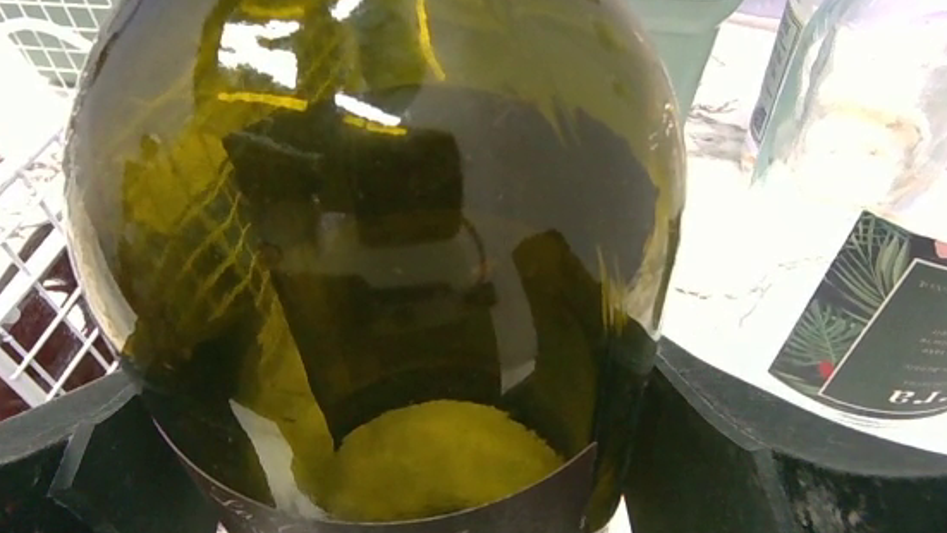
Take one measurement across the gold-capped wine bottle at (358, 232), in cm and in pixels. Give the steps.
True span ~ 7.1 cm
Endpoints: (69, 232), (678, 232)
Span in the image = 678 - 69 = 609 px
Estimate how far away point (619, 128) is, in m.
0.072
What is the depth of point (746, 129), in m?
0.370
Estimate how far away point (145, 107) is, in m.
0.067
